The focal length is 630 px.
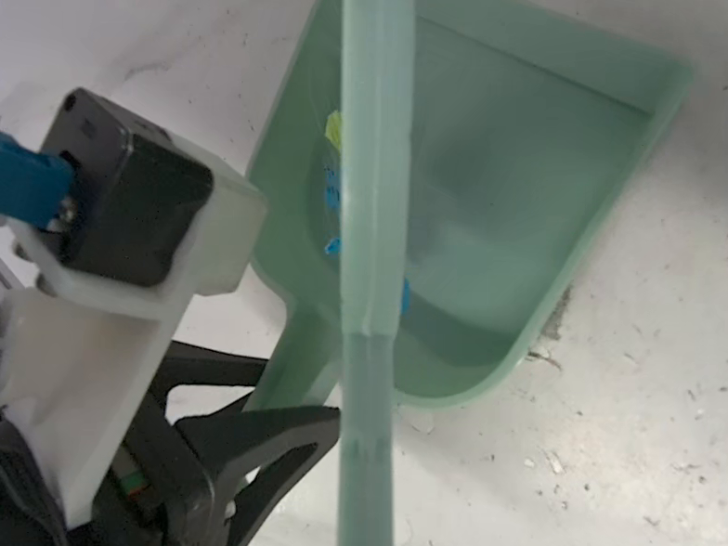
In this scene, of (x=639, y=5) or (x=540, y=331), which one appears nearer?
(x=639, y=5)

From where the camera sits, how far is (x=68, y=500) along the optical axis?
151 millimetres

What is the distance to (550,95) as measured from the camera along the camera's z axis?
202 mm

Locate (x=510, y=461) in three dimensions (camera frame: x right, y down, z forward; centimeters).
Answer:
(5.1, 6.2, 22.1)

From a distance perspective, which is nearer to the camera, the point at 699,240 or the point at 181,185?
the point at 181,185

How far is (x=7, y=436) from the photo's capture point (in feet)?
0.530

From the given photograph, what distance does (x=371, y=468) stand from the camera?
0.301ft

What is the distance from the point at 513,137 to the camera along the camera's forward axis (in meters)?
0.210

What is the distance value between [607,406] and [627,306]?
0.030 meters

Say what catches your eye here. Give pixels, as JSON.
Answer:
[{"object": "brush", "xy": [374, 127]}]

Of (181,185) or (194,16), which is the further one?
(194,16)

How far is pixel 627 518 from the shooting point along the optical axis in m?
0.195

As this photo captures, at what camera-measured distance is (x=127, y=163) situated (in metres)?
0.129

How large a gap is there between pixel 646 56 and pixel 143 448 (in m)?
0.175

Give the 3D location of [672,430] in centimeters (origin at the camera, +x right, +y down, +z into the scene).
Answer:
(9.1, 4.3, 18.5)

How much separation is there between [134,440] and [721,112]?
0.180m

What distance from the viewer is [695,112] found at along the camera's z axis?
0.176m

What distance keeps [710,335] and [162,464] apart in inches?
6.07
